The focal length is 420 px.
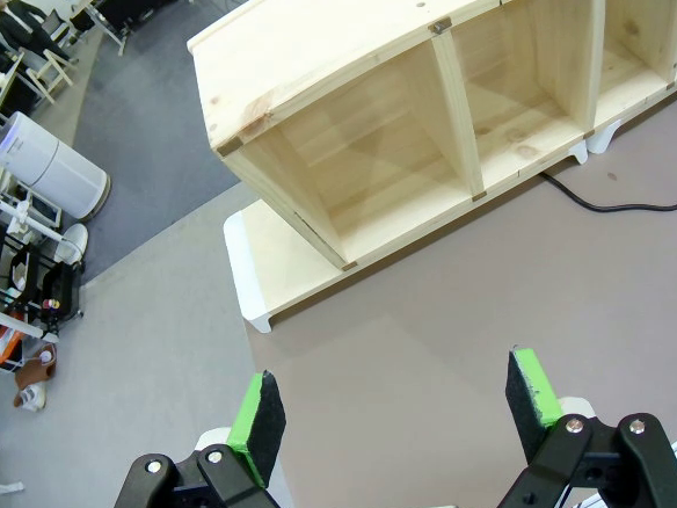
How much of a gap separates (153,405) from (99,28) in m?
5.028

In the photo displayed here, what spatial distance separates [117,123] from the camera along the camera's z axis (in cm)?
278.2

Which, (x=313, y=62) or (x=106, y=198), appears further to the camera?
(x=106, y=198)

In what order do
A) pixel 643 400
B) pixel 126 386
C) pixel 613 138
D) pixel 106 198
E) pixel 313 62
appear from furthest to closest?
1. pixel 106 198
2. pixel 126 386
3. pixel 613 138
4. pixel 643 400
5. pixel 313 62

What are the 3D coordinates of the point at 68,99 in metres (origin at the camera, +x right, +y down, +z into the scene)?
(-2.839, -1.638, 3.579)

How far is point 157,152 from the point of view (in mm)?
2379

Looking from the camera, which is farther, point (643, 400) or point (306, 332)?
point (306, 332)

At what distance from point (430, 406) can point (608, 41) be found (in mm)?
618

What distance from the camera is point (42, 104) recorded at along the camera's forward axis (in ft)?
13.055

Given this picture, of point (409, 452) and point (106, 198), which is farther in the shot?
point (106, 198)

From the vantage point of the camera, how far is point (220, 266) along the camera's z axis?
181.6 centimetres

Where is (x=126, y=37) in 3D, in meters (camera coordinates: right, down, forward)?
(-2.189, -2.252, 3.570)

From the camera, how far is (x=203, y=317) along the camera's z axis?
175.1 centimetres

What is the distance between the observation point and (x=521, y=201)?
550 millimetres

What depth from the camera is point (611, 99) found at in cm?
47.6

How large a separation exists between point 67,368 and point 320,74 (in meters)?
2.421

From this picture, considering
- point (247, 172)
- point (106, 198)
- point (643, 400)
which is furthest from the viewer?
point (106, 198)

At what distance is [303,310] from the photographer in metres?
0.618

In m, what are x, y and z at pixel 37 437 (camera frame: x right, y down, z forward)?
(-1.812, 1.118, 1.895)

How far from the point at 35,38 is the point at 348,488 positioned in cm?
485.8

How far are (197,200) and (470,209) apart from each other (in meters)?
1.772

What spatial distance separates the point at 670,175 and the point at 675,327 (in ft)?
0.736

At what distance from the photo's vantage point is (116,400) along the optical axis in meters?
1.760
